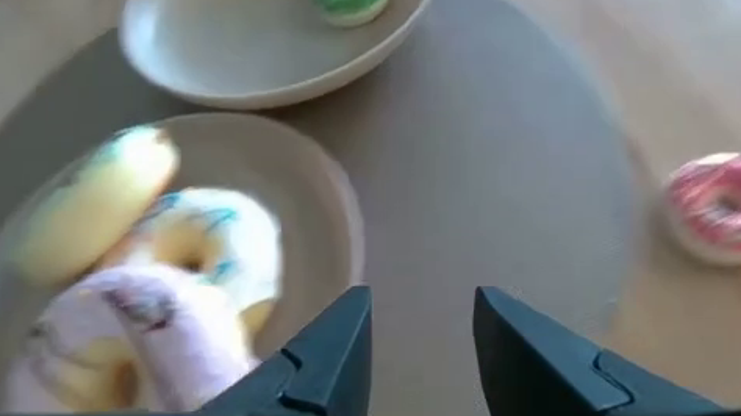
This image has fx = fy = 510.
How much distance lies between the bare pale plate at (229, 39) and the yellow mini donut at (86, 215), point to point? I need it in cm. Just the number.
17.1
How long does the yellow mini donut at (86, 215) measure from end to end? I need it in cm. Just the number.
8.1
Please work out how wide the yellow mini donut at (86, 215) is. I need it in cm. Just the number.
2.9
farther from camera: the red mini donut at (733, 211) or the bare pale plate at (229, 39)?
bare pale plate
